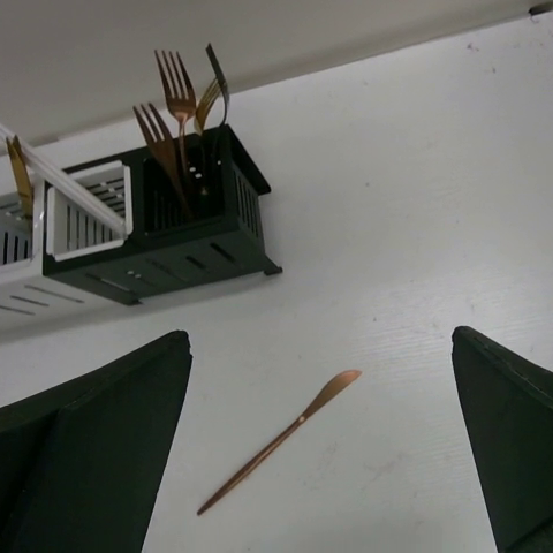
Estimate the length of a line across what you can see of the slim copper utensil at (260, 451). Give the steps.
Actual size ≈ 20.1 cm
Edge pixels: (202, 504), (354, 369)
Size in the image = √((354 - 202)² + (504 - 369)²) = 203 px
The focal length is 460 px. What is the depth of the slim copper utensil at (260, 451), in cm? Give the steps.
Depth = focal length × actual size / size in the image = 460 × 20.1 / 203 = 45.5 cm
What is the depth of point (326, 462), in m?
0.44
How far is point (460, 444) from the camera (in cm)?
42.5
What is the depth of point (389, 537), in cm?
41.4
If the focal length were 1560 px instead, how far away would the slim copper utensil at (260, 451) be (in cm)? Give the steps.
Depth = focal length × actual size / size in the image = 1560 × 20.1 / 203 = 154.5 cm
